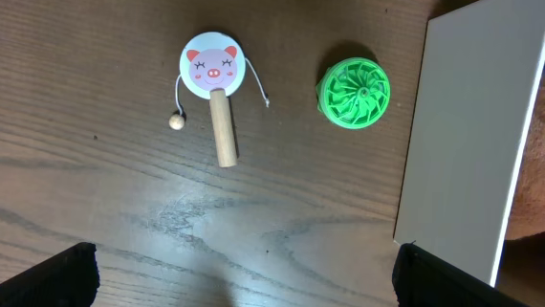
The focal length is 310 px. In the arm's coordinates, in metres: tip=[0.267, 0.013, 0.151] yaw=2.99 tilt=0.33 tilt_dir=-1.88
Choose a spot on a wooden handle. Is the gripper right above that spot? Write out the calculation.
Wooden handle: pixel (218, 100)
Going straight down, the gripper lands at: (229, 168)
Gap right in the picture: about -0.009 m
Gap up in the picture: about 0.052 m
Picture right, in the arm's axes = (cos(yaw), sin(yaw)) = (cos(2.99), sin(2.99)) = (-0.989, 0.151)
Picture up, in the arm's axes = (-sin(yaw), cos(yaw)) = (-0.151, -0.989)
Move = gap right * picture right + gap up * picture up = -0.009 * (-0.989, 0.151) + 0.052 * (-0.151, -0.989) = (0.001, -0.053) m
Target = tip + move = (0.267, 0.013) + (0.001, -0.053) = (0.268, -0.040) m
Distance to move = sqrt(0.001^2 + (-0.053)^2) = 0.053 m
Lined up (within 0.02 m)? 0.053 >= 0.02, so no
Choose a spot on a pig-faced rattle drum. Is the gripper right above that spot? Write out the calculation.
Pig-faced rattle drum: pixel (212, 60)
Going straight down, the gripper lands at: (229, 168)
Gap right in the picture: about -0.014 m
Gap up in the picture: about 0.082 m
Picture right, in the arm's axes = (cos(yaw), sin(yaw)) = (cos(2.99), sin(2.99)) = (-0.989, 0.151)
Picture up, in the arm's axes = (-sin(yaw), cos(yaw)) = (-0.151, -0.989)
Move = gap right * picture right + gap up * picture up = -0.014 * (-0.989, 0.151) + 0.082 * (-0.151, -0.989) = (0.001, -0.083) m
Target = tip + move = (0.267, 0.013) + (0.001, -0.083) = (0.268, -0.070) m
Distance to move = sqrt(0.001^2 + (-0.083)^2) = 0.083 m
Lined up (within 0.02 m)? 0.083 >= 0.02, so no
